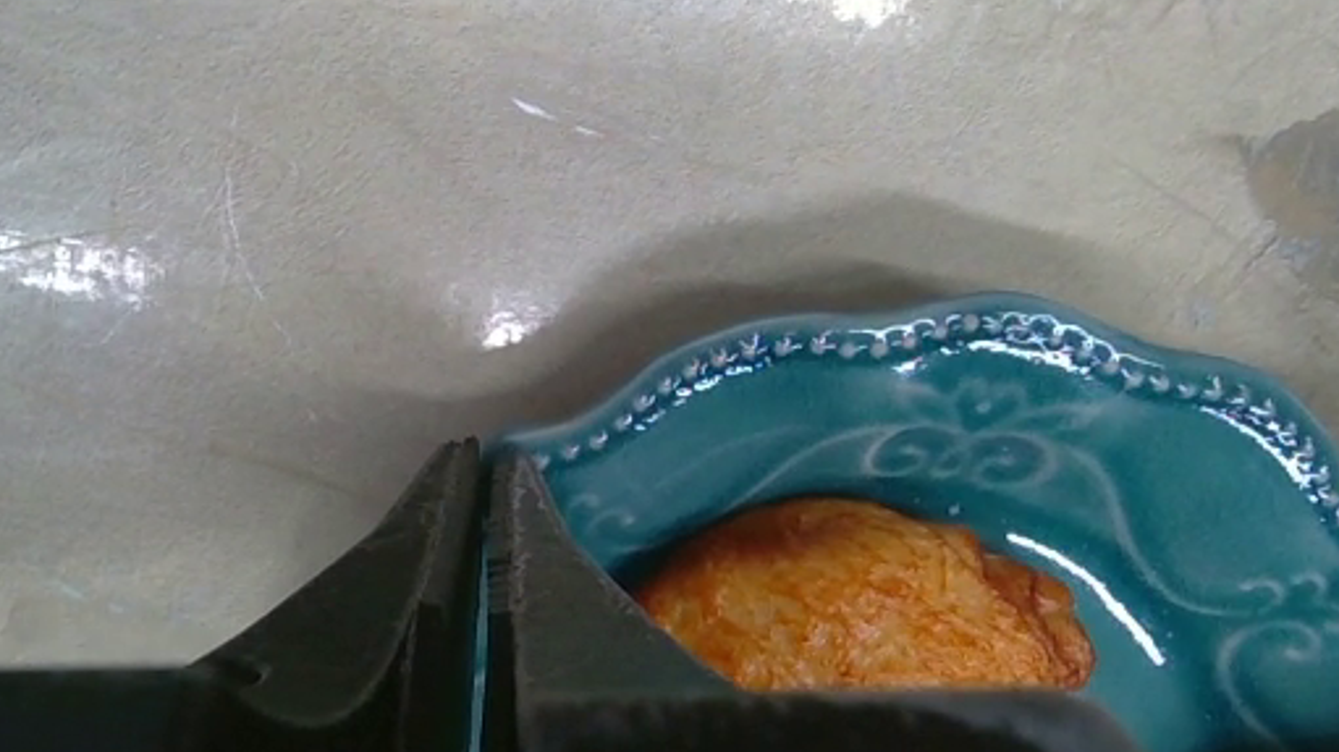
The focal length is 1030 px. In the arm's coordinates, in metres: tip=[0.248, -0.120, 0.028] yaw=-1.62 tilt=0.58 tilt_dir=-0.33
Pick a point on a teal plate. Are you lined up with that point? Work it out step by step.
Teal plate: at (1156, 475)
Going straight down, the gripper lands at: (466, 417)
Offset right in the image ≈ 0.103 m
Offset up in the image ≈ -0.004 m
Image right, in the arm's axes = (cos(yaw), sin(yaw)) = (cos(-1.62), sin(-1.62)) = (-0.049, -0.999)
Image up, in the arm's axes = (-sin(yaw), cos(yaw)) = (0.999, -0.049)
Move = offset right × image right + offset up × image up = 0.103 × (-0.049, -0.999) + (-0.004) × (0.999, -0.049) = (-0.009, -0.103) m
New position = tip + move = (0.248, -0.120) + (-0.009, -0.103) = (0.239, -0.223) m
Length of the move = √((-0.009)² + (-0.103)²) = 0.103 m
Lined up (within 0.02 m)? 0.103 ≥ 0.02, so no
